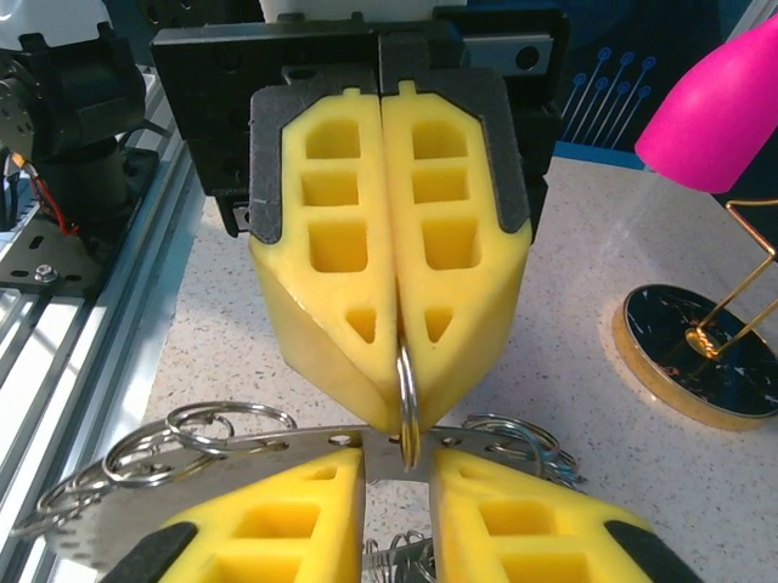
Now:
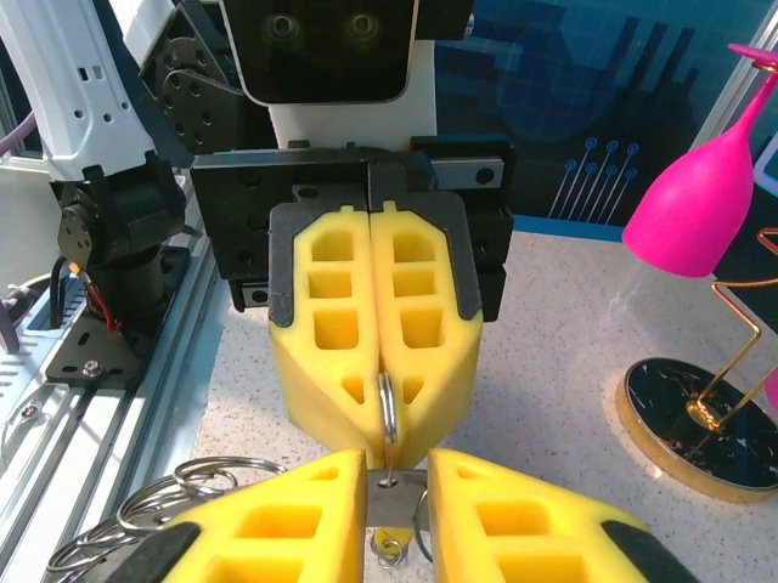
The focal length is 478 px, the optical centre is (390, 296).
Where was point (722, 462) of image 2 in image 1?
[718, 389]
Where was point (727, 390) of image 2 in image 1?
[728, 319]
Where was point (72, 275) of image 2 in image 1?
[22, 173]
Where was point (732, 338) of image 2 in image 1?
[735, 269]
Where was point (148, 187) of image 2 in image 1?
[102, 67]
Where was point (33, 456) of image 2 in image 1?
out of view
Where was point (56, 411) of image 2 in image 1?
[5, 317]
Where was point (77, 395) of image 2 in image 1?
[29, 301]
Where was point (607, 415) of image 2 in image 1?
[602, 341]
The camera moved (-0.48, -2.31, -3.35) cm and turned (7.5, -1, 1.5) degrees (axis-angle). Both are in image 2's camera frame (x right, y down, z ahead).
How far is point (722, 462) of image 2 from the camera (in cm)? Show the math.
Match in image 1: (718, 389)
Lens distortion: small
With the camera's turn undone = (718, 389) rotated by (-7.5, 1, -1.5) degrees = (745, 448)
Parallax in x = 745 − 722 = 23 px
Pixels from centre = 745 − 390 = 355 px
Depth = (focal length × move right − pixels from centre × move ahead) ÷ parallax = (478 × (-0.48) − 355 × (-3.35)) ÷ 23 = (-229.44 − (-1189.25)) ÷ 23 = 959.81 ÷ 23 = 41.7 cm
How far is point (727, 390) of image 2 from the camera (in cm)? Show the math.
Match in image 1: (728, 319)
Lens distortion: small
With the camera's turn undone = (728, 319) rotated by (-7.5, 1, -1.5) degrees = (747, 374)
Parallax in x = 747 − 727 = 20 px
Pixels from centre = 747 − 390 = 357 px
Depth = (focal length × move right − pixels from centre × move ahead) ÷ parallax = (478 × (-0.48) − 357 × (-3.35)) ÷ 20 = (-229.44 − (-1195.95)) ÷ 20 = 966.51 ÷ 20 = 48.3 cm
